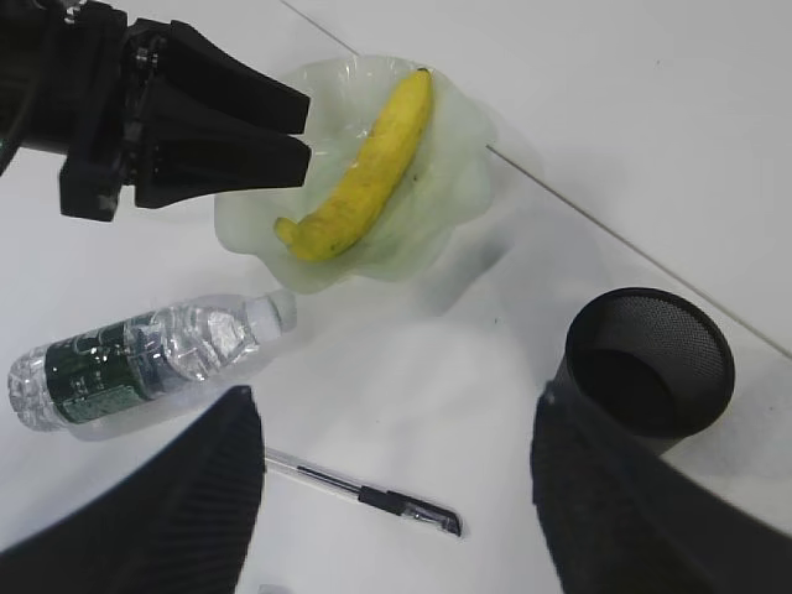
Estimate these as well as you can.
Input: How far away from the fingertips is the banana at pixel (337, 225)?
[a] 15.7 cm
[b] 7.3 cm
[c] 33.9 cm
[d] 72.8 cm
Output: c
